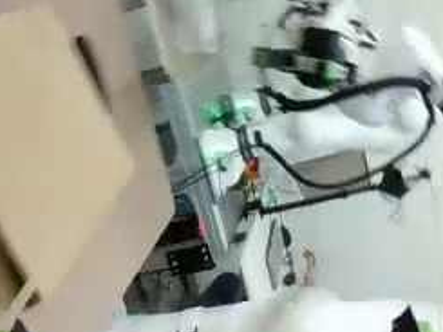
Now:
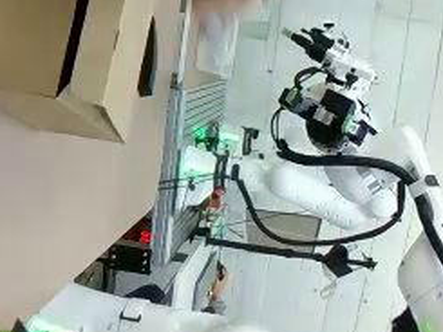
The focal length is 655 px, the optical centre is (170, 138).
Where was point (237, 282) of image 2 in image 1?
[309, 238]
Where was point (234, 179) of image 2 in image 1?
[260, 146]
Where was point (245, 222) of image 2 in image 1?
[292, 180]
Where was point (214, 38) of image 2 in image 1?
[187, 18]
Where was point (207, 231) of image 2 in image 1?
[258, 203]
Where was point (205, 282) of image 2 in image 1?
[275, 252]
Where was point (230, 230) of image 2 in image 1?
[282, 191]
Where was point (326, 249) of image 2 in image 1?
[379, 177]
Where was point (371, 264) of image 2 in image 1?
[427, 174]
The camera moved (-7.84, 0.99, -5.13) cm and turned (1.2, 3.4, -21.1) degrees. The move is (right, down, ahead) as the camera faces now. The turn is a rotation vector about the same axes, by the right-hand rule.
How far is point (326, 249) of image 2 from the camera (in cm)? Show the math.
Same point in image 1: (379, 177)
Lens distortion: too large to triangulate
Depth by eye ≈ 253.6 cm
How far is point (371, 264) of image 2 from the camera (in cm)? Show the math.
Same point in image 1: (427, 174)
Lens distortion: too large to triangulate
Depth by eye ≈ 245.1 cm
